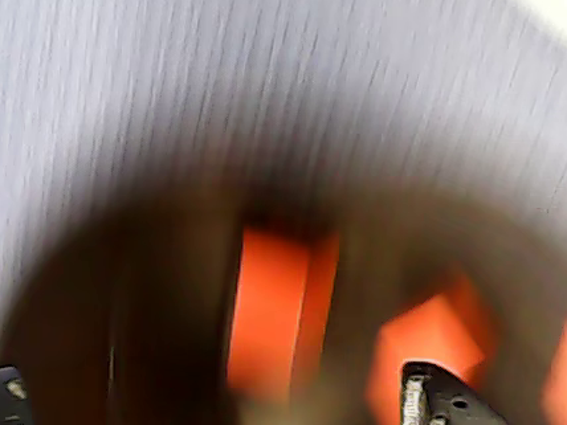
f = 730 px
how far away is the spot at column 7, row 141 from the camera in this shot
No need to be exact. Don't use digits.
Two hundred eighteen millimetres.

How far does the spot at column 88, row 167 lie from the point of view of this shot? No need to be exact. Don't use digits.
Two hundred seventeen millimetres.

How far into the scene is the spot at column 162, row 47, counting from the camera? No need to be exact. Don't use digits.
Two hundred eight millimetres.

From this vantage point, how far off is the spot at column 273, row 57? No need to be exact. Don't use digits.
Two hundred four millimetres.

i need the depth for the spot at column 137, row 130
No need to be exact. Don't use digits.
Two hundred thirteen millimetres.

